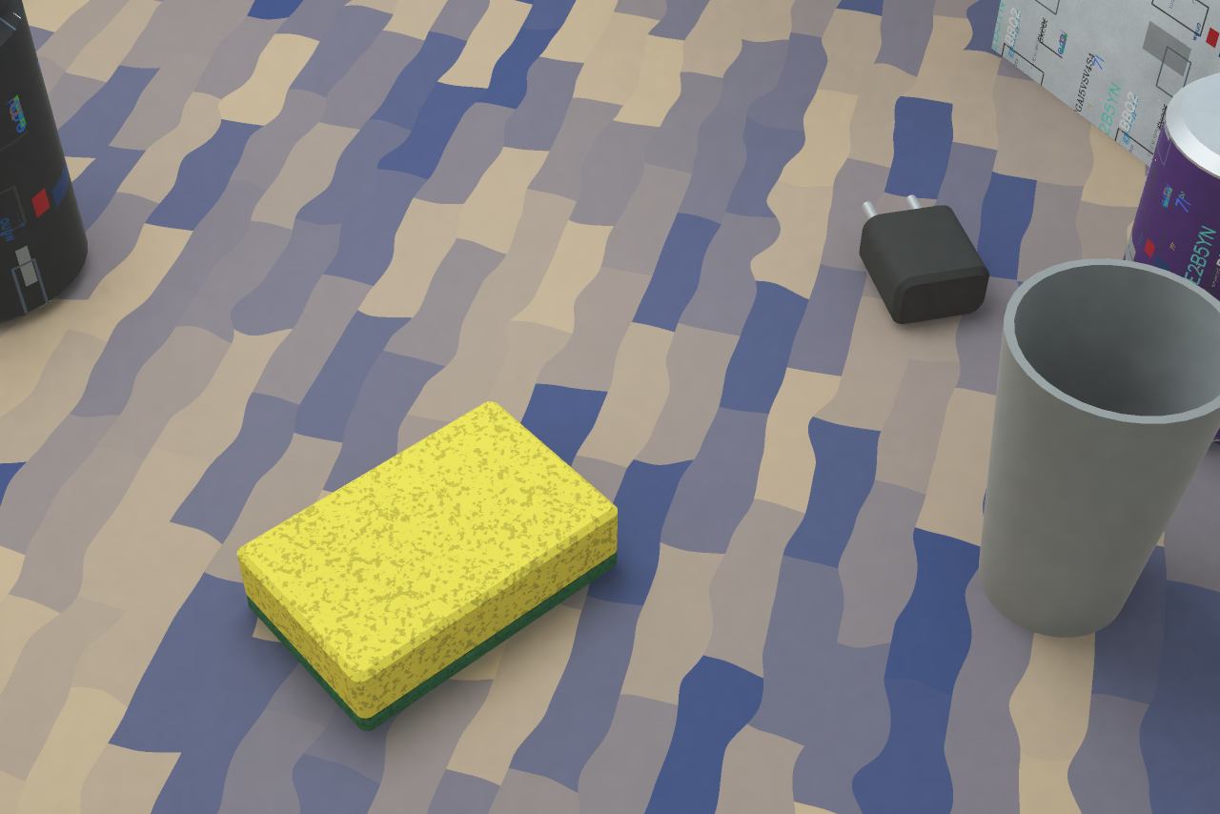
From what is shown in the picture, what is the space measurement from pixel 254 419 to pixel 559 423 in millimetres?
112

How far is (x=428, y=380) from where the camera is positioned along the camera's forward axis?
0.65 metres

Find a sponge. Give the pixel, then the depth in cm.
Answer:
[428,561], 54.8 cm

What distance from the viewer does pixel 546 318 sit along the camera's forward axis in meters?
0.67

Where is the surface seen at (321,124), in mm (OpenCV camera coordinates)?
(-127, -125, 759)

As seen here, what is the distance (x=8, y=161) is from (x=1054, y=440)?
379mm

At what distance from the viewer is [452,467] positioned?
57.7 centimetres

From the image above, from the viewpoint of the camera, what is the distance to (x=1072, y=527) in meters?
0.52

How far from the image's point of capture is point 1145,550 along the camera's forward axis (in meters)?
0.54

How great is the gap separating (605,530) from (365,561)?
79mm

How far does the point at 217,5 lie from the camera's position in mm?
825

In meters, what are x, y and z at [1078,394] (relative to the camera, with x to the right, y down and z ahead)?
(0.152, -0.004, 0.558)

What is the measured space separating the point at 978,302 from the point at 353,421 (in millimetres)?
245

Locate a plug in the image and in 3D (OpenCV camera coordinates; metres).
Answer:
[922, 262], at (0.120, -0.055, 0.659)

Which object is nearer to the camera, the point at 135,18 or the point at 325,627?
the point at 325,627

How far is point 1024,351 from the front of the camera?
1.754 feet

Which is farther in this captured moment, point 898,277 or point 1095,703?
point 898,277

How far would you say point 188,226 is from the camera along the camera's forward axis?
709mm

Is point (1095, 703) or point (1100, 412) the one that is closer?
point (1100, 412)
